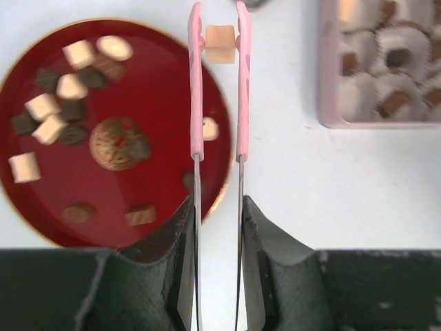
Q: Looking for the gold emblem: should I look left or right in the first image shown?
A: left
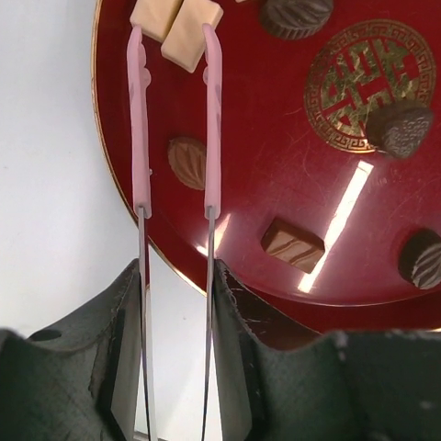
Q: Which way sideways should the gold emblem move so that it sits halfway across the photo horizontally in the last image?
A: left
